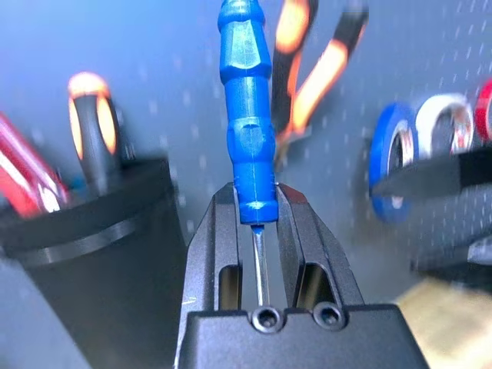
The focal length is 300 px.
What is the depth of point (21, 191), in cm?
15.6
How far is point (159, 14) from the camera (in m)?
0.20
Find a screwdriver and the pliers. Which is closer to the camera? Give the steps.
Screwdriver: at (91, 108), depth ≈ 17.3 cm
Pliers: at (293, 107), depth ≈ 22.4 cm
Depths: 17.3 < 22.4
Closer: screwdriver
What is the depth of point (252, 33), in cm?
12.7
